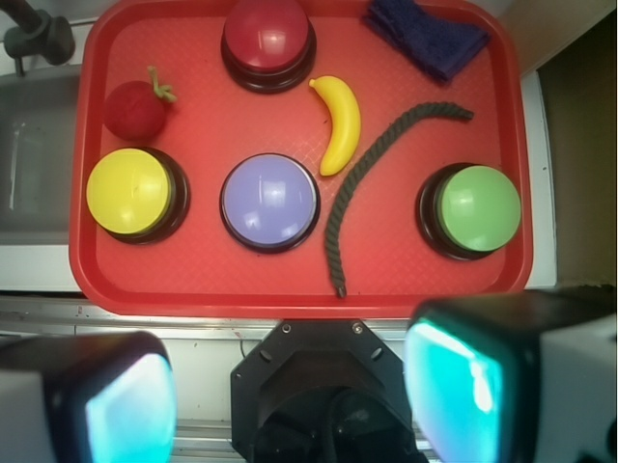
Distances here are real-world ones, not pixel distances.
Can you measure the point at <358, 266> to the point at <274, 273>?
Around 0.08 metres, point to point.
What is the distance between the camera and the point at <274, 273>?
I'd estimate 0.28 metres.
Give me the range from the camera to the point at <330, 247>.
Depth: 0.28 metres.
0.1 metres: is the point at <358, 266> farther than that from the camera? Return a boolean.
true
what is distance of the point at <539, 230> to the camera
Close to 0.30 metres.
